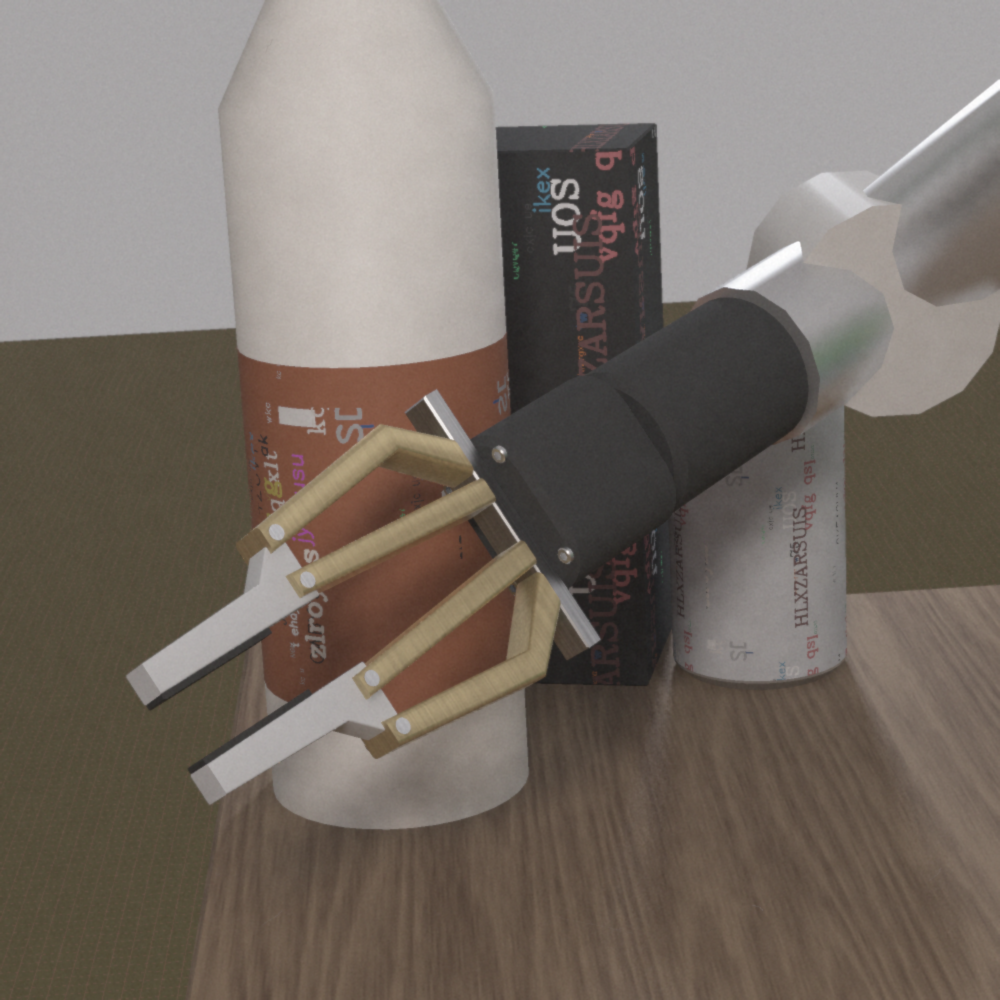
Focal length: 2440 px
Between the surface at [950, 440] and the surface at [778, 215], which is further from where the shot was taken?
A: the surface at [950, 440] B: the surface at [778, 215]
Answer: A
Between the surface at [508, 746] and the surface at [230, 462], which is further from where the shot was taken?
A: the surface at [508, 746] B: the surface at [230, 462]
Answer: B
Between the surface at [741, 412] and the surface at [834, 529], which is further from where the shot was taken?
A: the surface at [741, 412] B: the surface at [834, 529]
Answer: B
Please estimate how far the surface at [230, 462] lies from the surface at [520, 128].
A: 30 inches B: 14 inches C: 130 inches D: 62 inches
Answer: C
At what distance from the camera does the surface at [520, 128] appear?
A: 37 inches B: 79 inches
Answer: A
